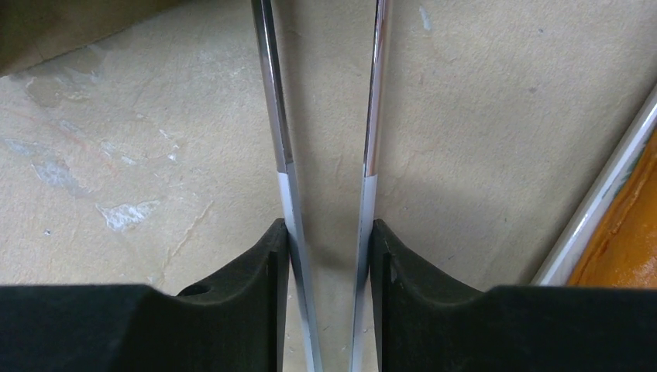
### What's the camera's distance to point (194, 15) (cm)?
13.2 centimeters.

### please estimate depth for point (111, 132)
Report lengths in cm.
14.6 centimeters.

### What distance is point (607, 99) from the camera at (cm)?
13.5 centimeters.

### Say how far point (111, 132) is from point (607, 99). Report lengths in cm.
21.1 centimeters.

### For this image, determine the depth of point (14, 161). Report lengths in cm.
15.0 centimeters.

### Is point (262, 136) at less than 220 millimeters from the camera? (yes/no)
Yes.

